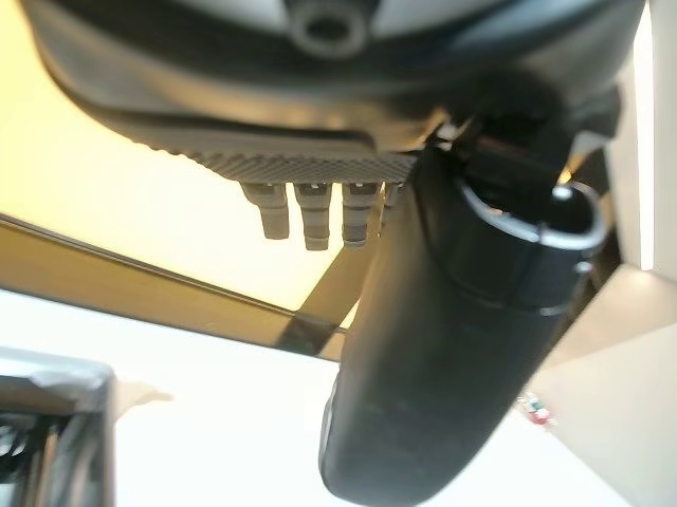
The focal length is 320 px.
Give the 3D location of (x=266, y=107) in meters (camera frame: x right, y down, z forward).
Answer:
(-0.013, -0.024, 0.048)

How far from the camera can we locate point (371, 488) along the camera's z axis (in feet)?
0.238

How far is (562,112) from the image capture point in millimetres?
48

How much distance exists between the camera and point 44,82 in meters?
0.333

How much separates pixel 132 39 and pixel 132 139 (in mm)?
24

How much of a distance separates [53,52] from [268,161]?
0.038 meters

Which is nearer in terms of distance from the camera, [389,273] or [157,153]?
[389,273]

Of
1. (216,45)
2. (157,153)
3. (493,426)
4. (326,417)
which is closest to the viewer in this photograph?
(216,45)

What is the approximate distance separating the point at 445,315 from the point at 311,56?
0.041 m

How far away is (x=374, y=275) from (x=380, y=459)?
0.039 m

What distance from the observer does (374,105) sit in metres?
0.047

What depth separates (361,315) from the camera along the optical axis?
6.7 cm

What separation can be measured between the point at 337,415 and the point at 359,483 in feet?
0.055

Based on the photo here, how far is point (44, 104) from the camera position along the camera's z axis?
339 mm

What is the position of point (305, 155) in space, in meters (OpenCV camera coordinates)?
(-0.010, -0.022, 0.065)

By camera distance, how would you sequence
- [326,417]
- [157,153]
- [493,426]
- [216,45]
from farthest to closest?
[157,153] → [326,417] → [493,426] → [216,45]

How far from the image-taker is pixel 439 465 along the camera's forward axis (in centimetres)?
6.5

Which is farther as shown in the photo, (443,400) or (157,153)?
(157,153)

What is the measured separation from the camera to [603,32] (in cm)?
4.2

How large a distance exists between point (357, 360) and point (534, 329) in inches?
1.27

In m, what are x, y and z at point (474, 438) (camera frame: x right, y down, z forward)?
(0.023, 0.033, 0.062)

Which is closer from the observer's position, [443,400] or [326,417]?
[443,400]

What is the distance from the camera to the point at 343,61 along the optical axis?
4.2 centimetres
